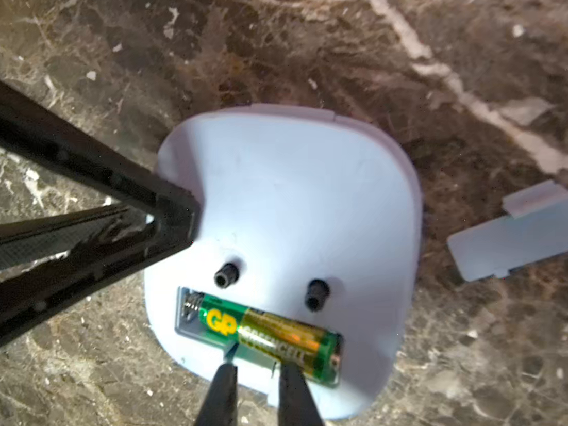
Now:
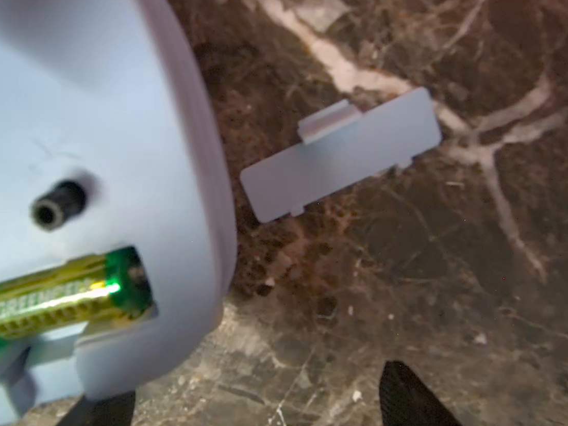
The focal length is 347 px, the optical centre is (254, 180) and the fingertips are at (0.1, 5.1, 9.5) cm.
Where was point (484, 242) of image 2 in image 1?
out of view
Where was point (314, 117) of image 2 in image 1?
[518, 194]
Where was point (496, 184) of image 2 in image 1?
out of view
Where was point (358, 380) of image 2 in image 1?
out of view
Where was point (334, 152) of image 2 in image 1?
[539, 225]
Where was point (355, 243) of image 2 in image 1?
[564, 308]
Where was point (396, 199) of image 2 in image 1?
out of view
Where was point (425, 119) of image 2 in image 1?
out of view
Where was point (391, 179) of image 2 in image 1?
out of view
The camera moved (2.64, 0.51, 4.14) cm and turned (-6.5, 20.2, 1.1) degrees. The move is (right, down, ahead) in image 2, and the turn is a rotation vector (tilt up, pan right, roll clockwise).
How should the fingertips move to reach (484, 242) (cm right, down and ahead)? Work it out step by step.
Same point in image 1: out of view, so can't triangulate
Depth ≈ 10.8 cm
Right of the camera = (x − centre x) × depth ÷ focal length = (484 − 254) × 10.8 ÷ 347 = 7.2 cm
Down from the camera = (y − centre y) × depth ÷ focal length = (242 − 180) × 10.8 ÷ 347 = 1.9 cm
From the fingertips = (right, down, depth) − fingertips = (7.2, 1.9, 10.8) − (0.1, 5.1, 9.5) = (7.1, -3.2, 1.3) cm
Between the fingers? no
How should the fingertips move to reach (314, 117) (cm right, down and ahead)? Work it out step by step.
Same point in image 1: (518, 194)
Lens distortion: small
Without the rotation = (518, 194) rotated by (6.5, -20.2, -1.1) degrees = (361, 152)
Shift in x = 361 − 314 = 47 px
Pixels from centre = 361 − 254 = 107 px
Depth = (focal length × move right − pixels from centre × move ahead) ÷ shift = (347 × 2.64 − 107 × 4.14) ÷ 47 = (916.08 − 442.98) ÷ 47 = 473.1 ÷ 47 = 10.1 cm
Right of the camera = (x − centre x) × depth ÷ focal length = (314 − 254) × 10.1 ÷ 347 = 1.7 cm
Down from the camera = (y − centre y) × depth ÷ focal length = (117 − 180) × 10.1 ÷ 347 = -1.8 cm
From the fingertips = (right, down, depth) − fingertips = (1.7, -1.8, 10.1) − (0.1, 5.1, 9.5) = (1.6, -6.9, 0.6) cm
Between the fingers? no
